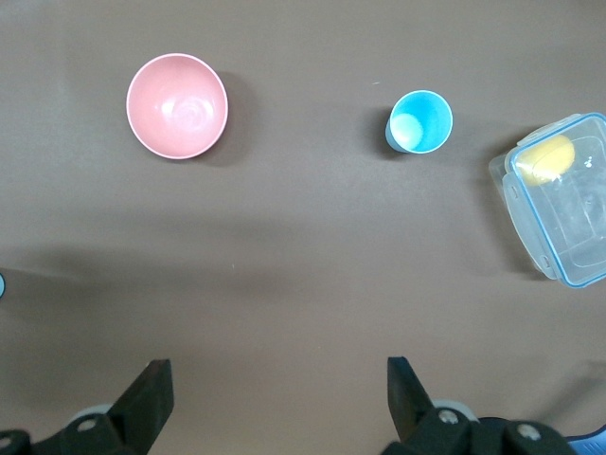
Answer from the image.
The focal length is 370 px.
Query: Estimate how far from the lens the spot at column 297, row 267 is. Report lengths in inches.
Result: 21.6in
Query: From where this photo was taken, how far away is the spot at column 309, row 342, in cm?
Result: 55.9cm
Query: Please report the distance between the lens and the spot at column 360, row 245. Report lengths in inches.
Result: 21.3in
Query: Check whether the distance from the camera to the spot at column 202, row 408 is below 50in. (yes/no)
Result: yes
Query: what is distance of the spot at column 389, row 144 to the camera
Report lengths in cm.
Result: 52.4cm
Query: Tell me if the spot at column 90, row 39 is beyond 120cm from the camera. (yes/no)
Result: no
